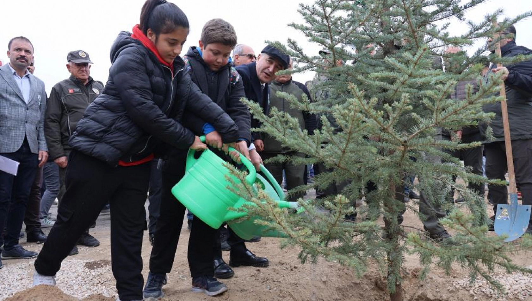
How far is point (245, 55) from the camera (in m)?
5.242
